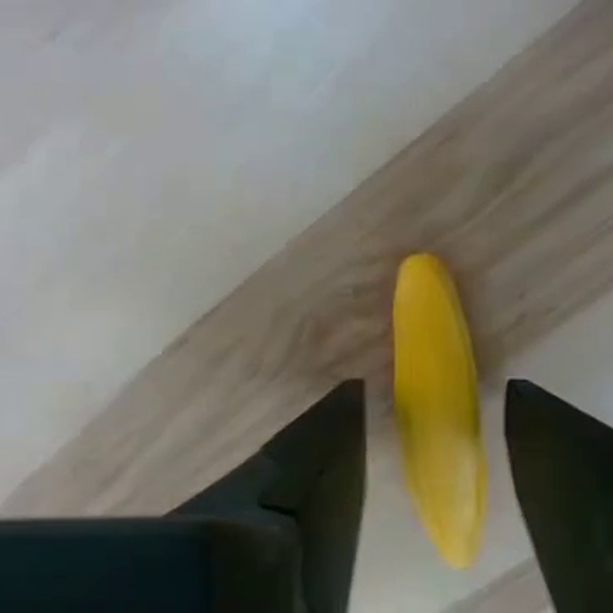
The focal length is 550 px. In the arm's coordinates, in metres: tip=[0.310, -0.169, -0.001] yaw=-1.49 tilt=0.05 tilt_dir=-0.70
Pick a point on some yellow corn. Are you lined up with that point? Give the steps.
Yellow corn: pixel (440, 409)
Where the gripper would land: (436, 409)
Error right in the image ≈ 0.000 m
Error up in the image ≈ 0.003 m
Image right, in the arm's axes = (cos(yaw), sin(yaw)) = (cos(-1.49), sin(-1.49)) = (0.081, -0.997)
Image up, in the arm's axes = (-sin(yaw), cos(yaw)) = (0.997, 0.081)
Move = error right × image right + error up × image up = 0.000 × (0.081, -0.997) + 0.003 × (0.997, 0.081) = (0.003, 0.000) m
New position = tip + move = (0.310, -0.169) + (0.003, 0.000) = (0.313, -0.169) m
Distance to move = √(0.003² + 0.000²) = 0.003 m
Lined up (within 0.02 m)? 0.003 < 0.02, so yes
